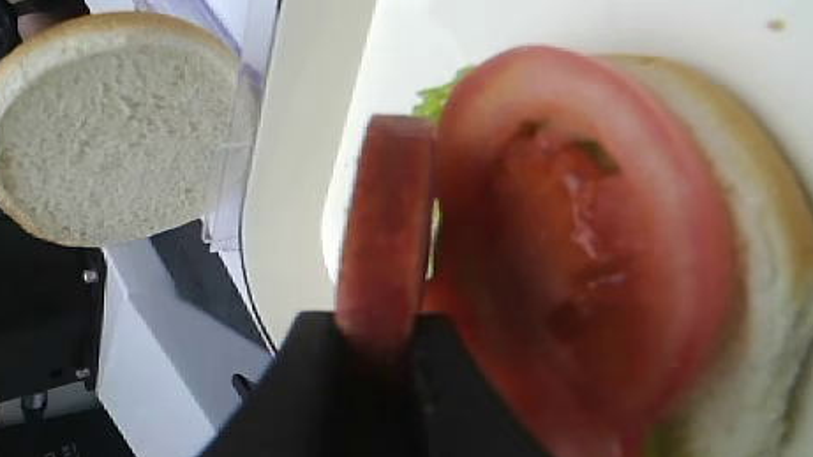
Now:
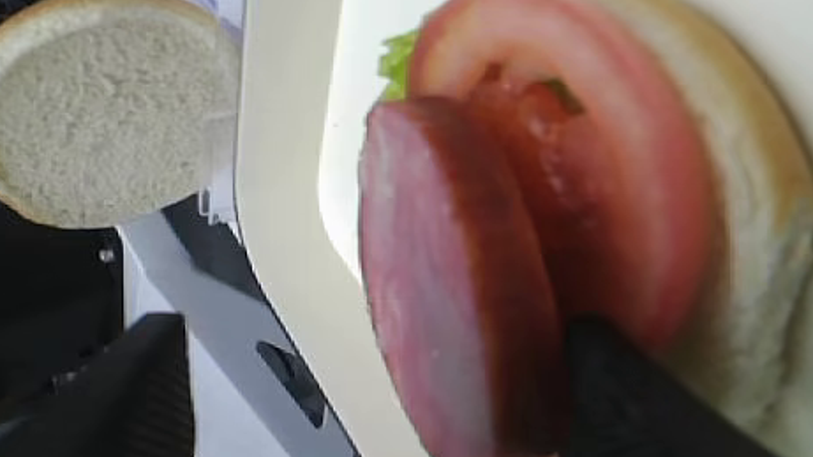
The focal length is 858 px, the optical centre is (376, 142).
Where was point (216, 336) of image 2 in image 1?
[189, 362]
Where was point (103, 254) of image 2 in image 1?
[86, 275]
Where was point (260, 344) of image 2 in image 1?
[235, 377]
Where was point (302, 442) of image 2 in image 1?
out of view
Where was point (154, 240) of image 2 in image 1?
[139, 265]
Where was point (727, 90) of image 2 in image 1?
[752, 165]
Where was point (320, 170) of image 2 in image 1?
[324, 205]
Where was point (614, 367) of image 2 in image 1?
on the gripper
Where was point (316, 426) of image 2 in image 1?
out of view
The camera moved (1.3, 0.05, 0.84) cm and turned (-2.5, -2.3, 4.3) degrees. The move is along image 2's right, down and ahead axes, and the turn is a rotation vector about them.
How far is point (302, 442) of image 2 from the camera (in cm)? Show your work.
Same point in image 1: out of view, so can't triangulate
Depth ≈ 44.8 cm
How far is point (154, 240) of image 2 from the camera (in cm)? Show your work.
Same point in image 1: (139, 265)
Lens distortion: small
Corrected for the turn = (139, 265) rotated by (2.5, 2.3, -4.3) degrees = (185, 242)
Disparity in x = 185 − 154 = 31 px
Pixels from centre = 185 − 376 = -191 px
Depth = (focal length × move right − pixels from centre × move ahead) / disparity = (858 × 1.3 − (-191) × 0.84) / 31 = (1115.4 − (-160.44)) / 31 = 1275.84 / 31 = 41.2 cm
